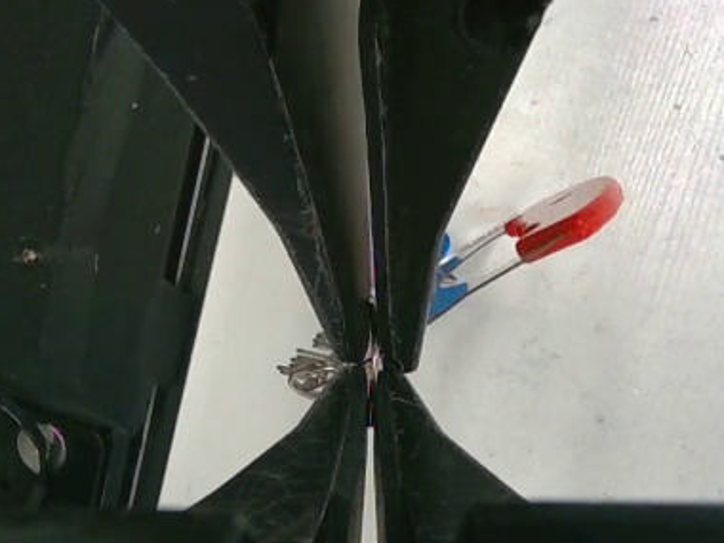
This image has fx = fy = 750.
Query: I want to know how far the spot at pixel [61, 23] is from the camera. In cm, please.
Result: 39.2 cm
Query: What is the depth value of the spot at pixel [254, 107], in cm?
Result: 9.0 cm
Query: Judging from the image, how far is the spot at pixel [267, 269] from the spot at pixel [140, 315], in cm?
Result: 7.7 cm
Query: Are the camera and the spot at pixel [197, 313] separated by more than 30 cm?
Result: yes
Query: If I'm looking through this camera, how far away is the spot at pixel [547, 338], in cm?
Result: 35.4 cm
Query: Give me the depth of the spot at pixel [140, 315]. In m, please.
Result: 0.403 m
